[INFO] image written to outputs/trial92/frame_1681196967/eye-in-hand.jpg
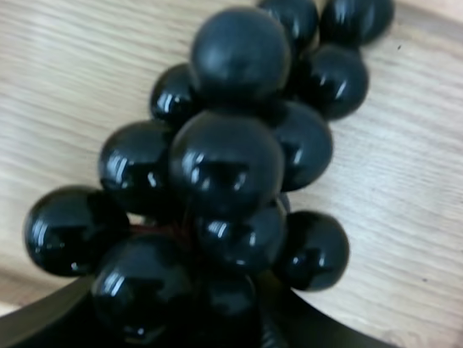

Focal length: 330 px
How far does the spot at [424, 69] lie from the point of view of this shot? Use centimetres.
12.1
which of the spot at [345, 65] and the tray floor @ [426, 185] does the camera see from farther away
tray floor @ [426, 185]
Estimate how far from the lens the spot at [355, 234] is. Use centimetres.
13.4
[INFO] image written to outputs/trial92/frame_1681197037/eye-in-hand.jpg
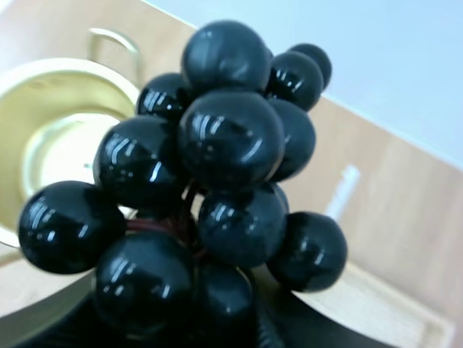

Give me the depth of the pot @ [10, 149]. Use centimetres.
28.8
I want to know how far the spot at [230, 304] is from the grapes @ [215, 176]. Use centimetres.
3.3
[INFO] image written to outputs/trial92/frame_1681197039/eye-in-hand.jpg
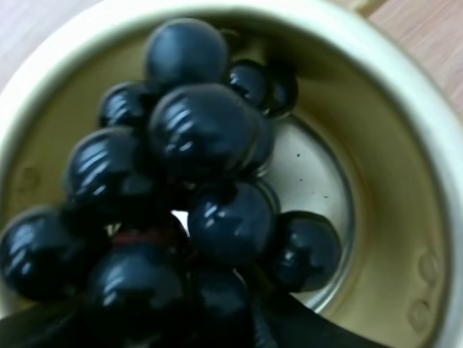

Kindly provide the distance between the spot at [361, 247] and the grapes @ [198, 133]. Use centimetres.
10.9
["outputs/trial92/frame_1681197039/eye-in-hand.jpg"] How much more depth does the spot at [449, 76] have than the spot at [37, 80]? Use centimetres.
4.6
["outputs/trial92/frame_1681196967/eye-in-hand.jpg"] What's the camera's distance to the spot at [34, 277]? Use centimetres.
13.9
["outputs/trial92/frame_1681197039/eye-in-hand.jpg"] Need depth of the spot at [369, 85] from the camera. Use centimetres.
9.2
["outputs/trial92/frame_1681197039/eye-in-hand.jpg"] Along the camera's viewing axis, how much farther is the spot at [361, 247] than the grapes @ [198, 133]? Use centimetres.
7.7
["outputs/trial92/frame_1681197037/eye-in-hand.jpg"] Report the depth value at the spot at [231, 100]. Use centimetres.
7.5
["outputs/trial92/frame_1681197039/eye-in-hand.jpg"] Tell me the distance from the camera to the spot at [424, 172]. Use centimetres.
9.1
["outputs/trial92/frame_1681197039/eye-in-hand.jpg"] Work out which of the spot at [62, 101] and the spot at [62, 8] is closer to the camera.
spot at [62, 101]
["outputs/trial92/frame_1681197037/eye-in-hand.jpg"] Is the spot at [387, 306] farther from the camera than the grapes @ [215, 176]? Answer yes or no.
yes
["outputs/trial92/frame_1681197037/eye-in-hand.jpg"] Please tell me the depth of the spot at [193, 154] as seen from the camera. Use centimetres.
7.4
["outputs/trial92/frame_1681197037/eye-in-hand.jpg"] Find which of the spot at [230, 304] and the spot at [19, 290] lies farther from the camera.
spot at [19, 290]
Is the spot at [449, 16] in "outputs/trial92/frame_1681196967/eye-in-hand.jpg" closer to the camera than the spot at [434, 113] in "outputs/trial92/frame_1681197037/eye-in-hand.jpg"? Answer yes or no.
yes
